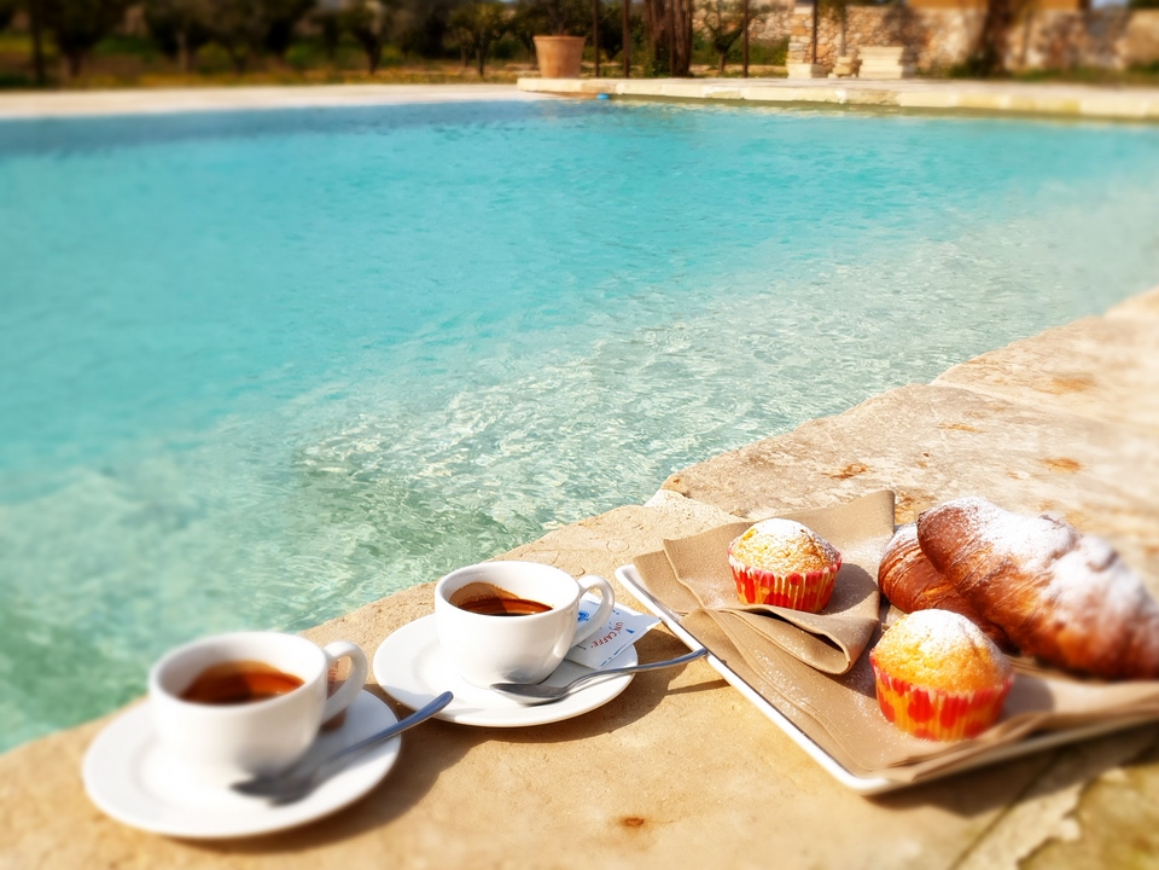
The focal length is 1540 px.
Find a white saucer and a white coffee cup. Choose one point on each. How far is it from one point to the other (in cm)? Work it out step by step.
White saucer: pixel (210, 807), depth ≈ 58.8 cm
White coffee cup: pixel (249, 723), depth ≈ 58.5 cm
Offset across the image ≈ 3.6 cm
Depth offset = 58.8 - 58.5 = 0.3 cm
Distance = sqrt(offset across the image^2 + depth offset^2) = sqrt(3.6^2 + 0.3^2) = 3.6 cm
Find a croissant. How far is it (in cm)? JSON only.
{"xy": [1054, 592], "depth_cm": 69.4}
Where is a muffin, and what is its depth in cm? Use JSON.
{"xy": [941, 677], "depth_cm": 64.6}
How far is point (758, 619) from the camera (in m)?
0.726
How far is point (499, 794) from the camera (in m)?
0.633
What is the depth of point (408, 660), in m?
0.703
